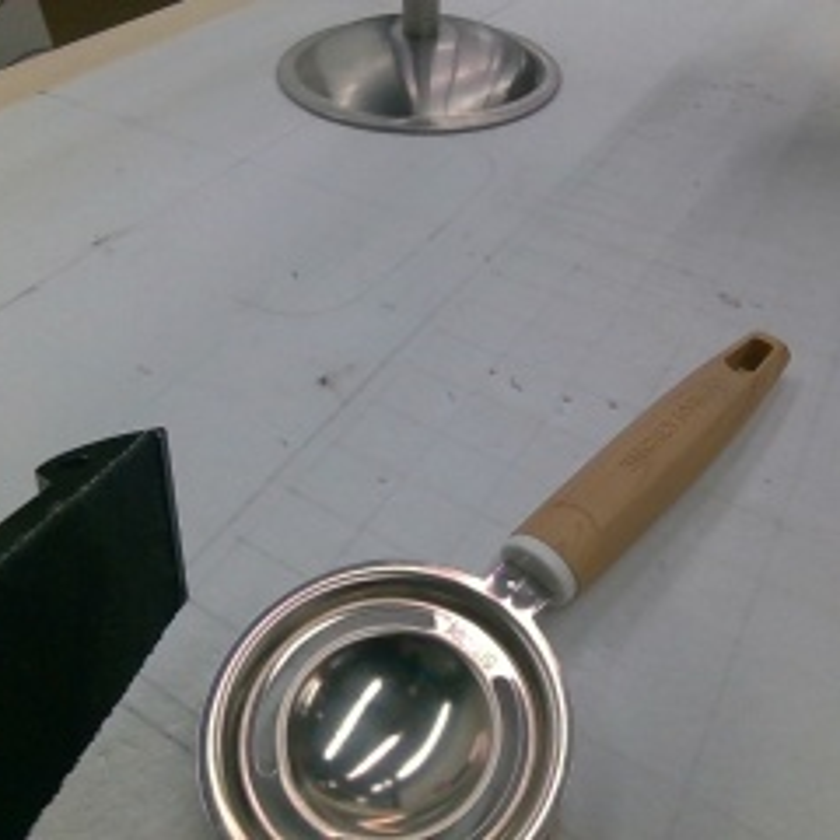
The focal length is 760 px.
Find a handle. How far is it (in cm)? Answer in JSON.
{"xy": [572, 540], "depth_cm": 17.4}
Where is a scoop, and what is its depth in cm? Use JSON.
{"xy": [386, 719], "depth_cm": 15.8}
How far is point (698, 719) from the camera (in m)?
0.166
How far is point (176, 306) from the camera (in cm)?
25.8
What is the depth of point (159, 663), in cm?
16.9
